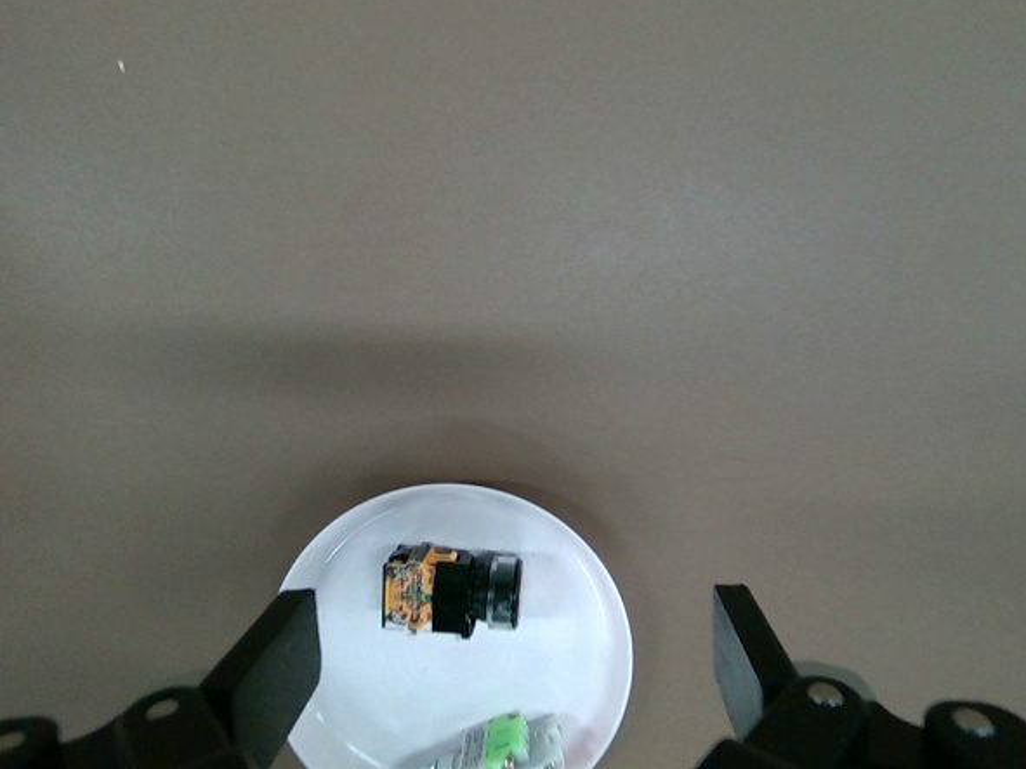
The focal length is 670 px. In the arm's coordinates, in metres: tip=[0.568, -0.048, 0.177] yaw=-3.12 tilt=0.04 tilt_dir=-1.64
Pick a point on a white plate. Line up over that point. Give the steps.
White plate: at (400, 695)
Going straight down, the gripper lands at: (533, 444)
Error right in the image ≈ -0.072 m
Error up in the image ≈ -0.134 m
Image right, in the arm's axes = (cos(yaw), sin(yaw)) = (cos(-3.12), sin(-3.12)) = (-1.000, -0.022)
Image up, in the arm's axes = (-sin(yaw), cos(yaw)) = (0.022, -1.000)
Move = error right × image right + error up × image up = -0.072 × (-1.000, -0.022) + (-0.134) × (0.022, -1.000) = (0.069, 0.136) m
Goal = tip + move = (0.568, -0.048) + (0.069, 0.136) = (0.637, 0.088) m
Length of the move = √(0.069² + 0.136²) = 0.153 m
Lined up already (within 0.02 m)? 0.153 ≥ 0.02, so no
